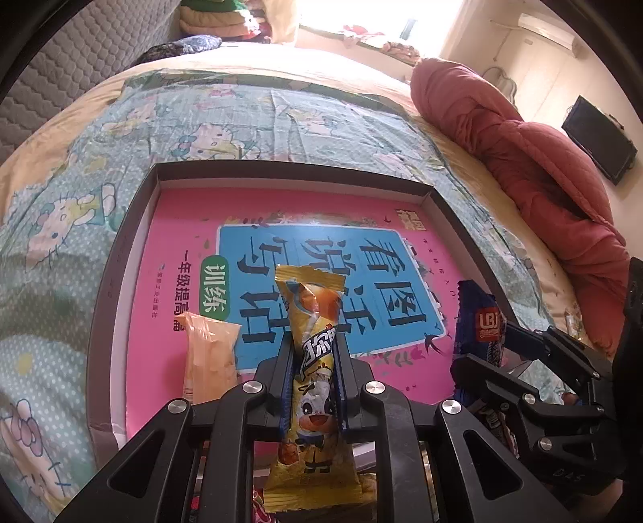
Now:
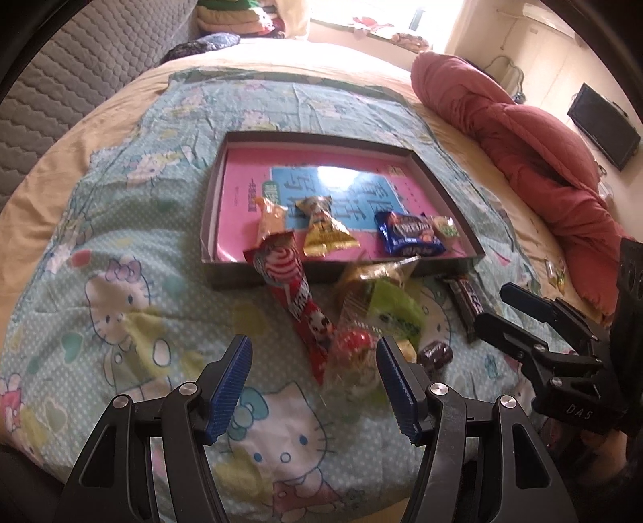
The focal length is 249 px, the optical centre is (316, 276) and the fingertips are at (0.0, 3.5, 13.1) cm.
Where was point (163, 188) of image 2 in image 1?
[61, 272]
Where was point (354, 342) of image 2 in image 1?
out of view
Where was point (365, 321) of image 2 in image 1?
out of view
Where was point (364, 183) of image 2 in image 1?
[369, 248]
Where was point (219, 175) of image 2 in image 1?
[134, 247]
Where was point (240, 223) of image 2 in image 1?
[161, 357]
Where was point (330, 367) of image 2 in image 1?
out of view
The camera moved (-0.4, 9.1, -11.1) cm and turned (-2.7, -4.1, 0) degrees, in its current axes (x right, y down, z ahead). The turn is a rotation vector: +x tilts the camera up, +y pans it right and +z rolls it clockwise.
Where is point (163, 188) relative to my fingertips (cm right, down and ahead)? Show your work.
Same point in image 1: (61, 272)
Lens distortion: too large to triangulate
Depth ≈ 23.1 cm
Right of the camera ≈ -17.4 cm
Down from the camera ≈ -10.0 cm
From the fingertips = (right, down, depth) − fingertips = (-17.4, -10.0, 23.1) − (0.0, 3.5, 13.1) = (-17.4, -13.5, 10.0) cm
If I closed now, would that point be between the fingertips? no
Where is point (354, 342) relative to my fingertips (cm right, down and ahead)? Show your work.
Same point in image 1: out of view, so can't triangulate
Depth ≈ 15.1 cm
Right of the camera = (x − centre x) × depth / focal length = (354 − 316) × 15.1 / 249 = 2.3 cm
Down from the camera = (y − centre y) × depth / focal length = (342 − 276) × 15.1 / 249 = 4.0 cm
From the fingertips = (right, down, depth) − fingertips = (2.3, 4.0, 15.1) − (0.0, 3.5, 13.1) = (2.3, 0.5, 2.0) cm
If I closed now, would that point be between the fingertips? no
